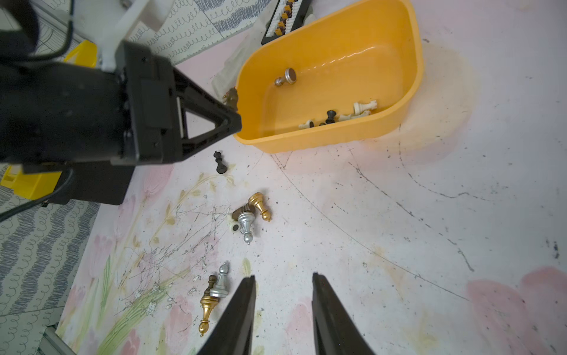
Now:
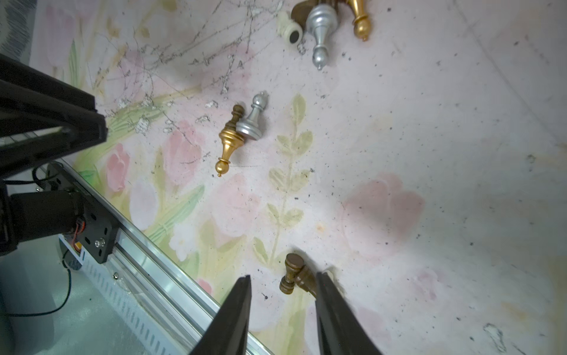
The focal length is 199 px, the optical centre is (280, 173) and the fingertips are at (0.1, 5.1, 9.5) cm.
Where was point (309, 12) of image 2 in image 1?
[238, 216]
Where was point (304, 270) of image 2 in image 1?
out of view
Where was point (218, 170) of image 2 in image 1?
[200, 331]
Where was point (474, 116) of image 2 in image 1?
[331, 247]
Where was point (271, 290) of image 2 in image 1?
out of view
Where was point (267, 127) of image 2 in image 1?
[231, 284]
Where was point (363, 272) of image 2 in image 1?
out of view
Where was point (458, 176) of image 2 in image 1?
[338, 286]
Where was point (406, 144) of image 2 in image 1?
[306, 274]
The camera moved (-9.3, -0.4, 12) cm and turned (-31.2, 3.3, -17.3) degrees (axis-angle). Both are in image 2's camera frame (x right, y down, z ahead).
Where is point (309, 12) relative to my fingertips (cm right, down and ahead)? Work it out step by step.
In image 1: (238, 216)
Lens distortion: small
Without the rotation = (238, 216) rotated by (31.2, -3.3, 17.3) degrees = (229, 88)
Disparity in x = 229 − 309 = -80 px
Pixels from centre = 229 − 280 = -51 px
Depth = (focal length × move right − pixels from centre × move ahead) ÷ disparity = (199 × (-9.3) − (-51) × 12) ÷ (-80) = (-1850.7 − (-612)) ÷ (-80) = -1238.7 ÷ (-80) = 15.5 cm
Right of the camera ≈ 2.3 cm
Down from the camera ≈ -11.7 cm
Offset = (right, down, depth) − fingertips = (2.3, -11.7, 15.5) − (0.1, 5.1, 9.5) = (2.2, -16.8, 6.0) cm
Would closing now pinch that exact spot? no
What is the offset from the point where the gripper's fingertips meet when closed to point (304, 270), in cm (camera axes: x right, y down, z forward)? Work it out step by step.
In image 1: out of view, so can't triangulate
Estimated depth ≈ 17.3 cm
Right of the camera ≈ 2.1 cm
Down from the camera ≈ 7.9 cm
Offset = (right, down, depth) − fingertips = (2.1, 7.9, 17.3) − (0.1, 5.1, 9.5) = (2.0, 2.8, 7.8) cm
Would closing now pinch that exact spot? no
